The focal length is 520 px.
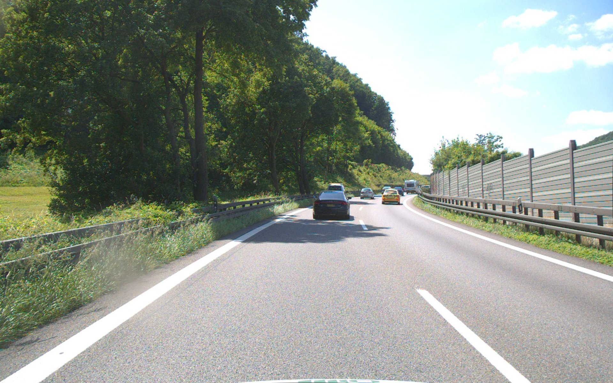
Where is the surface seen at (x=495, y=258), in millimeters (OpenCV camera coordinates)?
(4350, 1570, 12214)

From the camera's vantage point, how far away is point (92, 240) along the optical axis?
29.1ft

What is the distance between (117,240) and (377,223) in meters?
16.0

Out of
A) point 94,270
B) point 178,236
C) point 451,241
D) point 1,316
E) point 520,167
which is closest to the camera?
point 1,316

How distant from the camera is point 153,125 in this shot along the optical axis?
2411cm

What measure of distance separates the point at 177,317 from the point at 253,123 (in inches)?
1575

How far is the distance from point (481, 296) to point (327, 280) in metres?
2.47

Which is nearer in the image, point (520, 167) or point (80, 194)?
point (80, 194)

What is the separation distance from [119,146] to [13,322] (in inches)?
738

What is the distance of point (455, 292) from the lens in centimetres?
793

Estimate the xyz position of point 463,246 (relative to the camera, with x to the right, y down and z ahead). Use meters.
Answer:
(4.31, 1.57, 14.57)

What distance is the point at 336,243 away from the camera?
14497mm

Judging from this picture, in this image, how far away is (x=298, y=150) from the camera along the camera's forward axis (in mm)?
58020

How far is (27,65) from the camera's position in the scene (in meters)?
21.3

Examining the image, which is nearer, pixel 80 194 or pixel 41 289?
pixel 41 289

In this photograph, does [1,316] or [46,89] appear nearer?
[1,316]

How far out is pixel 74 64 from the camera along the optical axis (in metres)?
20.7

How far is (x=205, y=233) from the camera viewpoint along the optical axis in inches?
545

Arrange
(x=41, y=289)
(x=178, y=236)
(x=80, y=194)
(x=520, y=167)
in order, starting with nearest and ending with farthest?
(x=41, y=289) → (x=178, y=236) → (x=80, y=194) → (x=520, y=167)

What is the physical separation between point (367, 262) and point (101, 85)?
14975mm

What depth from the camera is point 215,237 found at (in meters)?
15.1

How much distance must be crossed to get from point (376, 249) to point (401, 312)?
6.68 m

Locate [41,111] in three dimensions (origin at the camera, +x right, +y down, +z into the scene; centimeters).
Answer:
(-994, -270, 1894)
